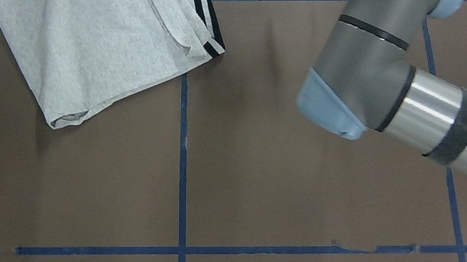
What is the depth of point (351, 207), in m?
0.79
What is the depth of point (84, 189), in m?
0.79
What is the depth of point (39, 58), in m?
0.84
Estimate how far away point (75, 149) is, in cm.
80.6
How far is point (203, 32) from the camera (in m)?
0.85
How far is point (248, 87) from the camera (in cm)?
84.5
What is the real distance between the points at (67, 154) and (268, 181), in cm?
30.3
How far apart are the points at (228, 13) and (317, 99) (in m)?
0.38
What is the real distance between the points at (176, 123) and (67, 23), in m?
0.24
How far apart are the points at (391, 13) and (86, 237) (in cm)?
51.7
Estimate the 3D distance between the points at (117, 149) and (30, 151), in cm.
12.9
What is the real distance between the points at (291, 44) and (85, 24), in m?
0.34
